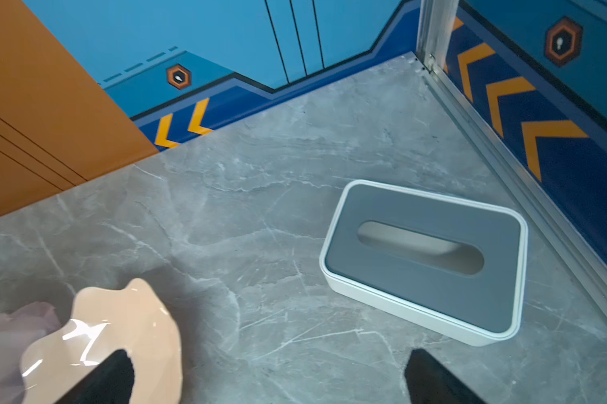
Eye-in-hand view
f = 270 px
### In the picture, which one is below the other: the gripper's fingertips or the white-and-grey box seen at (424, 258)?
the gripper's fingertips

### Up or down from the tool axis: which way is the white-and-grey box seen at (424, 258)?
down

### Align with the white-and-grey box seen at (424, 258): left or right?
right

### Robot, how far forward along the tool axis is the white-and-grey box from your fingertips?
163 millimeters

